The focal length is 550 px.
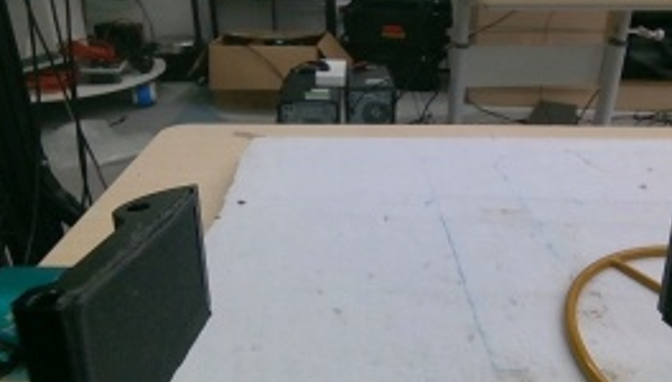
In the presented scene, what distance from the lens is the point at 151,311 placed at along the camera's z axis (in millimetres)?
80

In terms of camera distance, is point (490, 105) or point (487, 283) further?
point (490, 105)

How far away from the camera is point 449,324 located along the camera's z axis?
9.83 inches

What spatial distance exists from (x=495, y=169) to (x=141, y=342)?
1.245ft

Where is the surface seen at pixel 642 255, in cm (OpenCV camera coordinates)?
(17.2, 3.6, 29.6)

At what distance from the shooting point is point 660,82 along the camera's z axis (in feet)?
8.49

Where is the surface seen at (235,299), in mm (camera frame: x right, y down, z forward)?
(-48, 52, 270)

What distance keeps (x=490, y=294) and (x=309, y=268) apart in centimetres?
9.4

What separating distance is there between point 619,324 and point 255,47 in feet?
8.07

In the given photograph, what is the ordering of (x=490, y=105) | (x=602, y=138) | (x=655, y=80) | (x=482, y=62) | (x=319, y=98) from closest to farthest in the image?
1. (x=602, y=138)
2. (x=319, y=98)
3. (x=482, y=62)
4. (x=490, y=105)
5. (x=655, y=80)

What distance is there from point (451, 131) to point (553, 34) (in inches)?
73.44

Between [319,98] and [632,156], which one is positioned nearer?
[632,156]

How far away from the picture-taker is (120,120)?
101.17 inches

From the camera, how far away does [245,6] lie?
10.242 ft

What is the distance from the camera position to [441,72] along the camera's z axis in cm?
268.4

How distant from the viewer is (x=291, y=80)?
1.73 metres

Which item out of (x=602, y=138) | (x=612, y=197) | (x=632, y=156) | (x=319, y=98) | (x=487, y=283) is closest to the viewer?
(x=487, y=283)

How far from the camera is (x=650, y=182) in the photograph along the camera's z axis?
39.8 cm

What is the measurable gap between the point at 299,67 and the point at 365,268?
5.119ft

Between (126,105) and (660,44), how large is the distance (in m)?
2.62

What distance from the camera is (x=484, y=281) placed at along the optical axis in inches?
11.05

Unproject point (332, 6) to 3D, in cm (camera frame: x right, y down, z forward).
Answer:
(-1.6, -100.2, 299.2)

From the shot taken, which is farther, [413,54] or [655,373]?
[413,54]
